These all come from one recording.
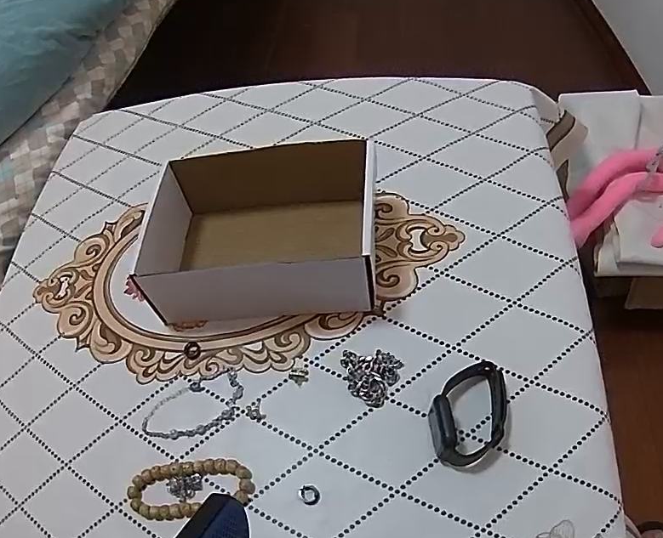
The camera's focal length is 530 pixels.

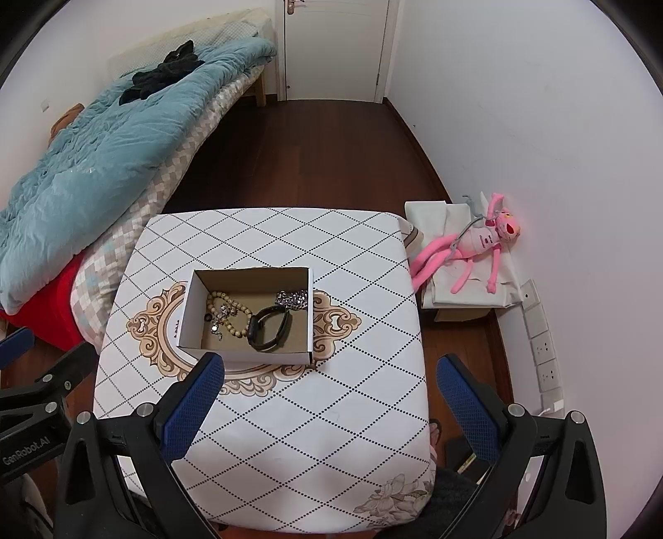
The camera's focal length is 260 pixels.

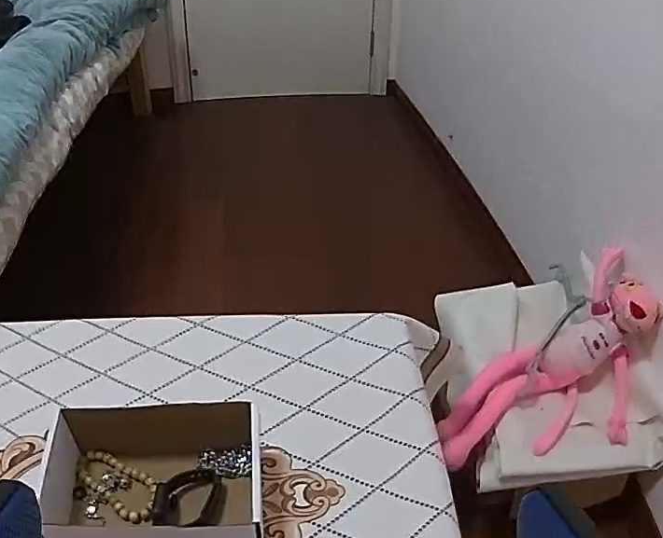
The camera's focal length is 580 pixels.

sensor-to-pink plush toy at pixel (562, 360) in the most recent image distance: 36.1 in
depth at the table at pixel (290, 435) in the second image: 11.9 in
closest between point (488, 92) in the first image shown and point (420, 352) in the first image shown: point (420, 352) in the first image shown
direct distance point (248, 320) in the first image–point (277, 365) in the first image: 1.9 in
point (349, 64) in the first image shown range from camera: 54.2 in
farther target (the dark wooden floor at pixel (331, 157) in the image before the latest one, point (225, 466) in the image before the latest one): the dark wooden floor at pixel (331, 157) in the image before the latest one
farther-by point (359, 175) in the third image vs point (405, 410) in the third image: 53.2 in
